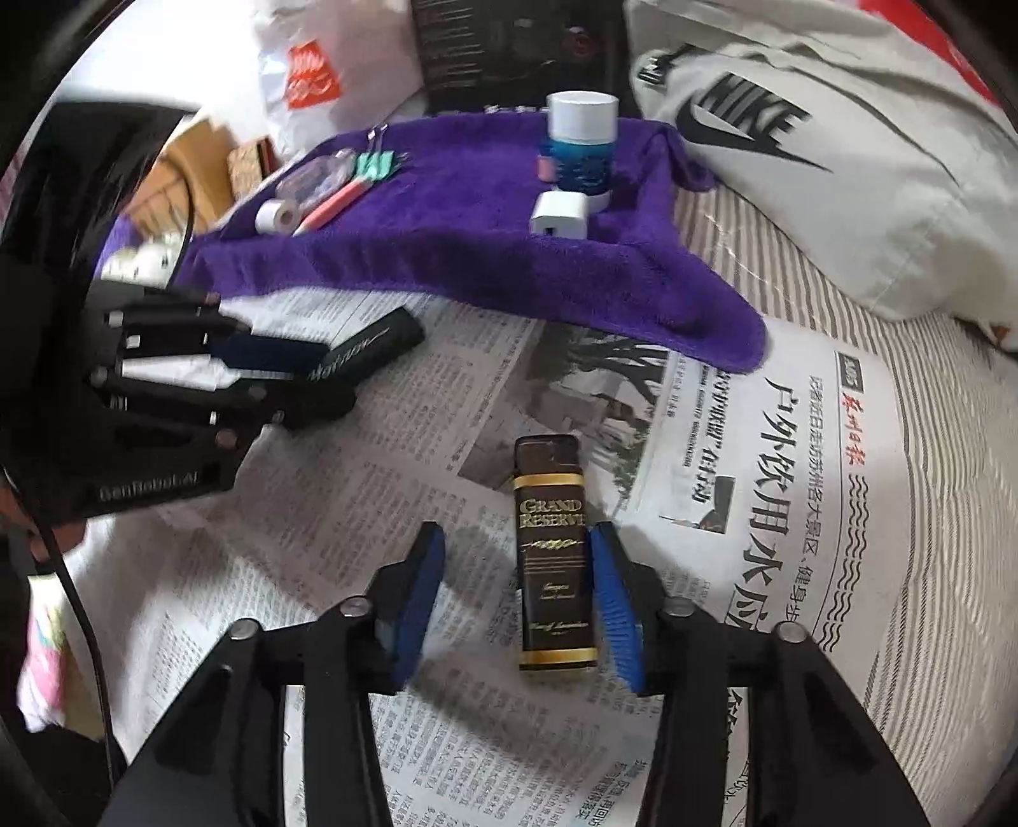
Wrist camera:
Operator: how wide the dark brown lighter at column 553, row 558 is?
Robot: I'd put it at 2.1 cm.
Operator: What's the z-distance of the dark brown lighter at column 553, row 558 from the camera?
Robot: That's 11.0 cm.
